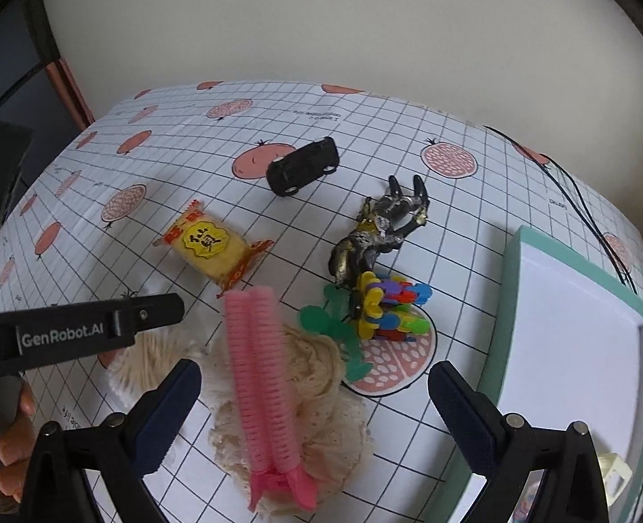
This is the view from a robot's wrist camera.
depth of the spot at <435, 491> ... 109 mm.
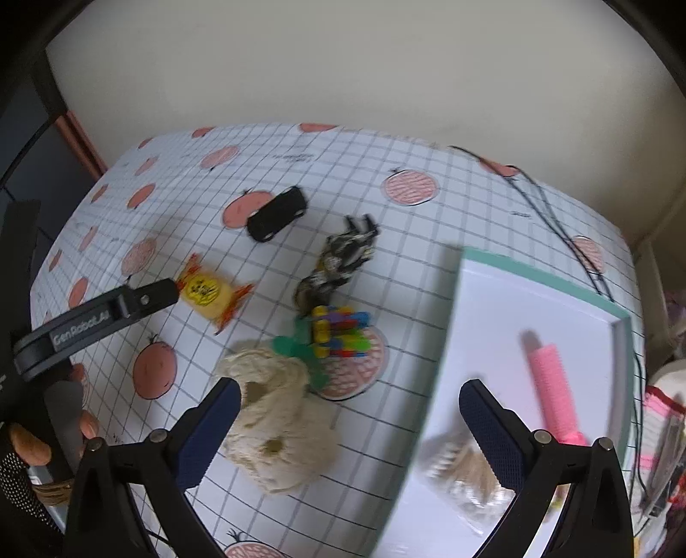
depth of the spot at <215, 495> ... 152 mm.
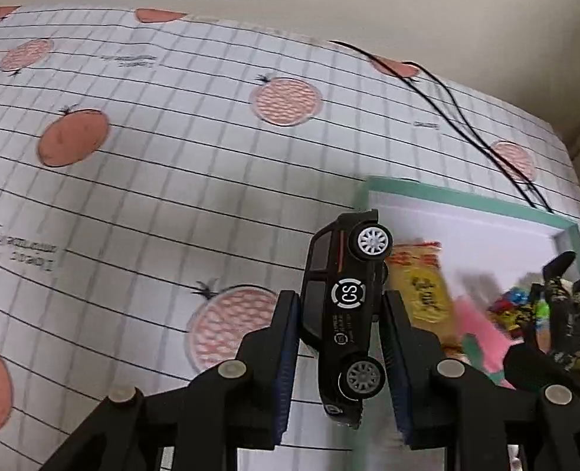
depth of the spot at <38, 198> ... 225 mm.
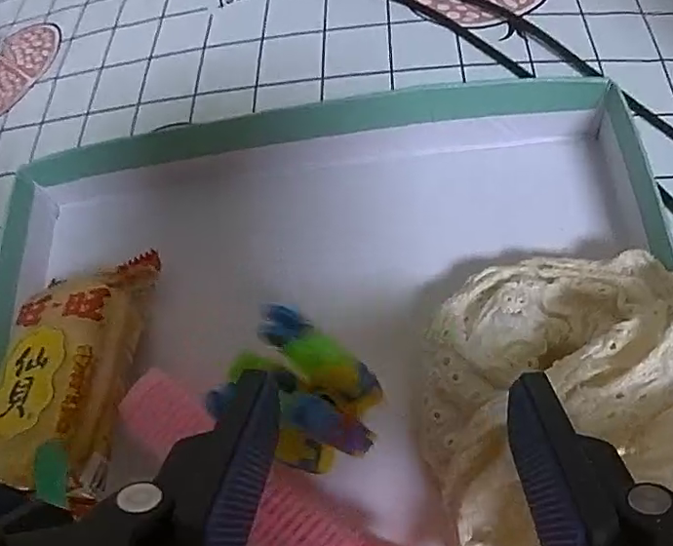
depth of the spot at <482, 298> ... 172 mm.
